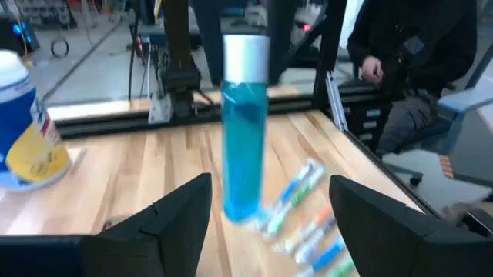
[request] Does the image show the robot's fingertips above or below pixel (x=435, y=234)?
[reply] above
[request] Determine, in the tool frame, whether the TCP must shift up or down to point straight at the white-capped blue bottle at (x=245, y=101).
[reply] up
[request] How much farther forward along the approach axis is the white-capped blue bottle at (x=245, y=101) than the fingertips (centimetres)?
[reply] 2.0
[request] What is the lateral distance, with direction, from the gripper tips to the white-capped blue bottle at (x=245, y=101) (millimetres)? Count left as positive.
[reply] +12
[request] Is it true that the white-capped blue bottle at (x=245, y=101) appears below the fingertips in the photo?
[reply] no
